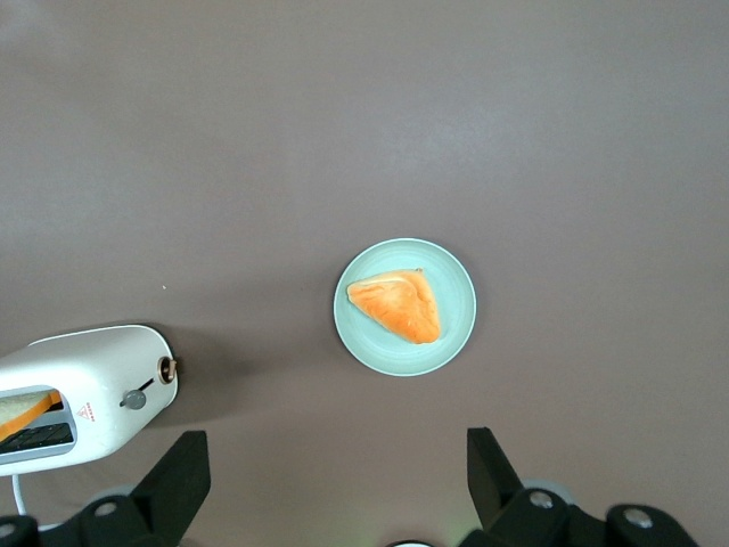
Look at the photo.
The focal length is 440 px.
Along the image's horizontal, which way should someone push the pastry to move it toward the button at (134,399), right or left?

left

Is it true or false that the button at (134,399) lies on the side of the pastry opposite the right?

true

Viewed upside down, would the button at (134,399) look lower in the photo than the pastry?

no

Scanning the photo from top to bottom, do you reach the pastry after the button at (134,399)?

no

